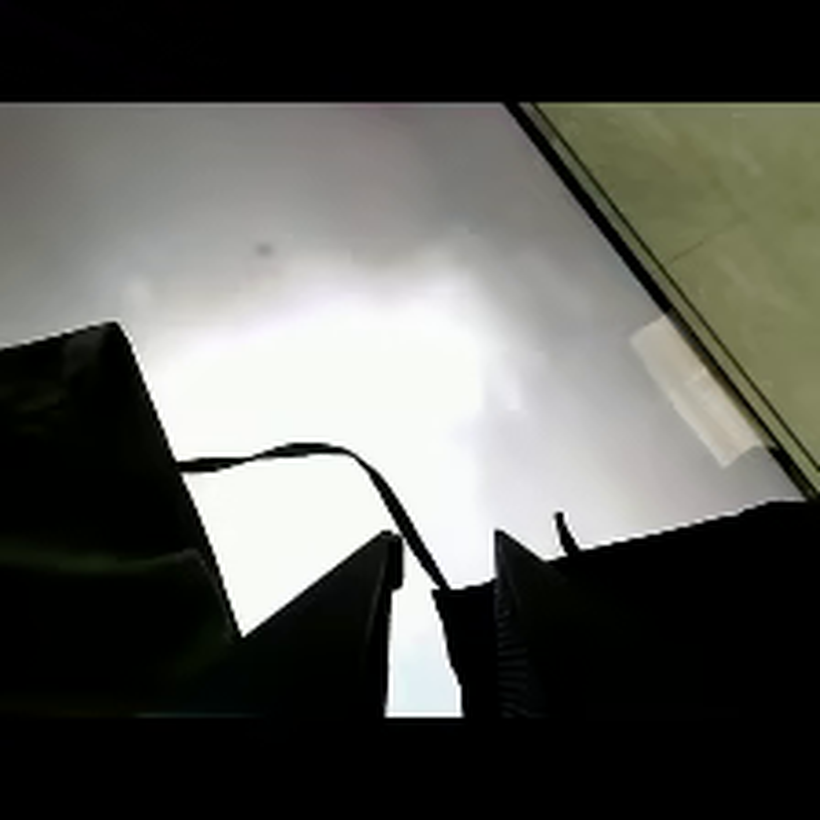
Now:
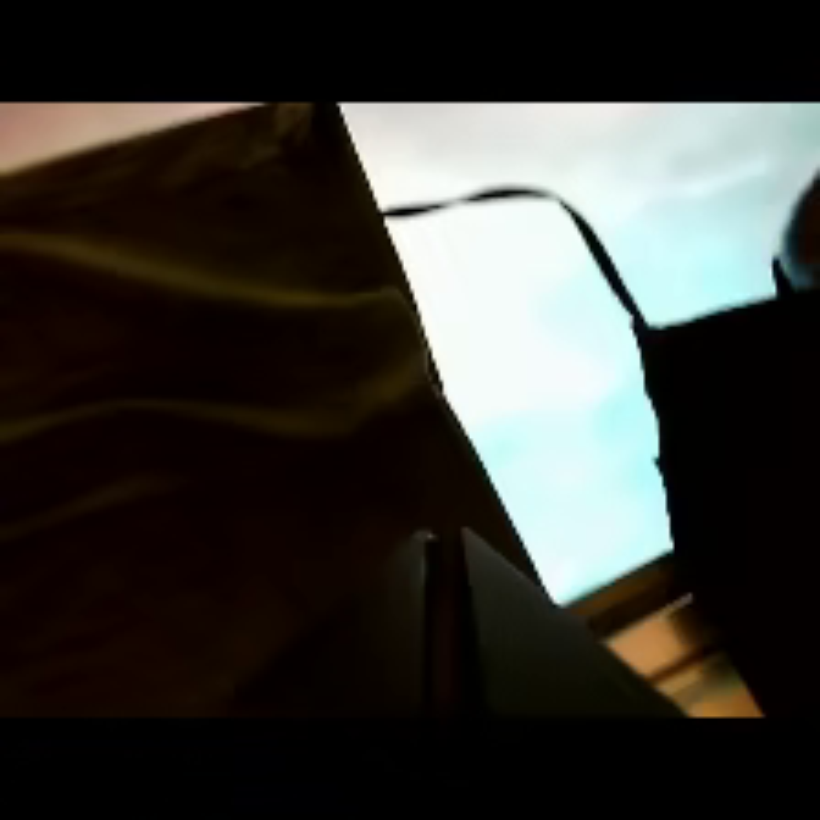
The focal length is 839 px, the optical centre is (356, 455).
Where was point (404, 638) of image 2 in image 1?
on the gripper
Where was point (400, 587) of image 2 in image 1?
on the gripper
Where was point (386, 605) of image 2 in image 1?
on the gripper
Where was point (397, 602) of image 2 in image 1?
on the gripper
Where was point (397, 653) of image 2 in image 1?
on the gripper
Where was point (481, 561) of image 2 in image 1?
on the gripper
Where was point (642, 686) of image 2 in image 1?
on the gripper
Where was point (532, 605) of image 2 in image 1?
on the gripper
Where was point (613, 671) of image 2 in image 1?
on the gripper
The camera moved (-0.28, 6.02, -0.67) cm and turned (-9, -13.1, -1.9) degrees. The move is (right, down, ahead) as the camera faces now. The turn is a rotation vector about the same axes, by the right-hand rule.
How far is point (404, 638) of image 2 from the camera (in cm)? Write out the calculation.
Same point in image 1: it moves with the camera, so can't triangulate
Depth by eye ~ 11.9 cm
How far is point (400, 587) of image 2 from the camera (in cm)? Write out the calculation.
Same point in image 1: it moves with the camera, so can't triangulate
Depth by eye ~ 13.6 cm
